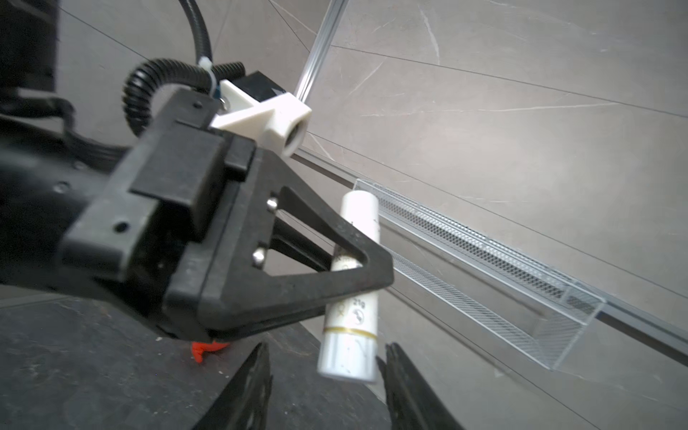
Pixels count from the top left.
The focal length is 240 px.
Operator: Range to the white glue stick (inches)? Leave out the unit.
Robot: 4.0
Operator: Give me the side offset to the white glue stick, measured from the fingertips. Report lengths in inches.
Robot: right: 0.4
